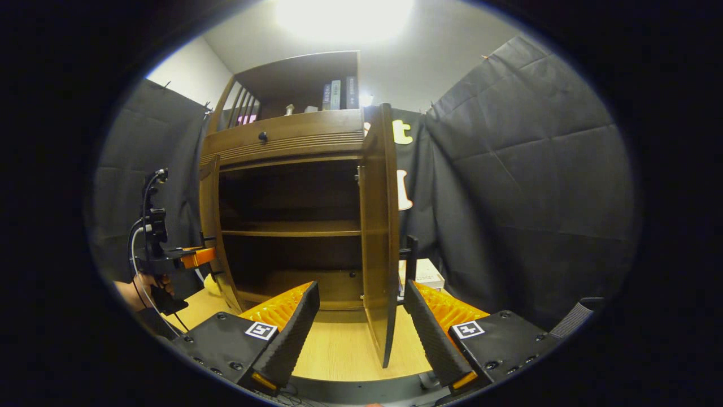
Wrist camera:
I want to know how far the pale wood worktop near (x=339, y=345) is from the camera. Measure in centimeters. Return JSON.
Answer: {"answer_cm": 39.5}
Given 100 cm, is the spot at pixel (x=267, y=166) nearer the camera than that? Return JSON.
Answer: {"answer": true}
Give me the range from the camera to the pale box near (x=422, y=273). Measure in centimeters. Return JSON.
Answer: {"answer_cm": 66.9}
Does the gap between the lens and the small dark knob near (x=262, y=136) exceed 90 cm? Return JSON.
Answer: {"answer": false}
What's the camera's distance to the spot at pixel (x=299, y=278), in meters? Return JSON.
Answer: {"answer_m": 0.682}
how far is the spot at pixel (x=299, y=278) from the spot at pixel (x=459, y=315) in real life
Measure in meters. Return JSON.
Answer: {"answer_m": 0.734}
